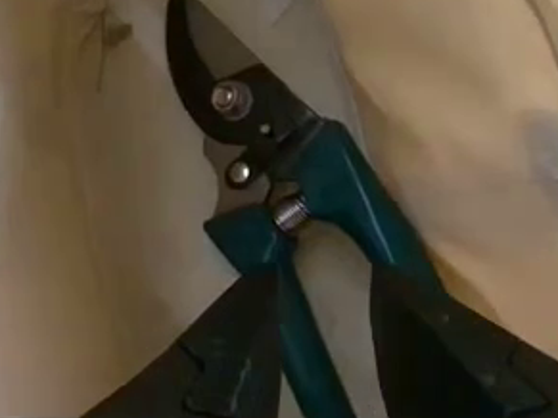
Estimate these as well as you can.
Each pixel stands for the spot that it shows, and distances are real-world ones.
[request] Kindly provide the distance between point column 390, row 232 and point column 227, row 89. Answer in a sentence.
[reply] The vector from point column 390, row 232 to point column 227, row 89 has a length of 67 millimeters.
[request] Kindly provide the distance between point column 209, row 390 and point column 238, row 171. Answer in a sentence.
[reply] The vector from point column 209, row 390 to point column 238, row 171 has a length of 125 millimeters.
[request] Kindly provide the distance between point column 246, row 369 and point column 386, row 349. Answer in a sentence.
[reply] The vector from point column 246, row 369 to point column 386, row 349 has a length of 34 millimeters.
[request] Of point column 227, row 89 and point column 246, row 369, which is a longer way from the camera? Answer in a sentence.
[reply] Between point column 227, row 89 and point column 246, row 369, the one lying at greater depth is point column 227, row 89.
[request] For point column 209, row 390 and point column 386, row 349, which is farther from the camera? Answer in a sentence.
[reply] As for point column 209, row 390 and point column 386, row 349, the farther away is point column 386, row 349.
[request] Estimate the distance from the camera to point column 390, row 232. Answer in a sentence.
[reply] Point column 390, row 232 appears at a camera distance of 162 millimeters.
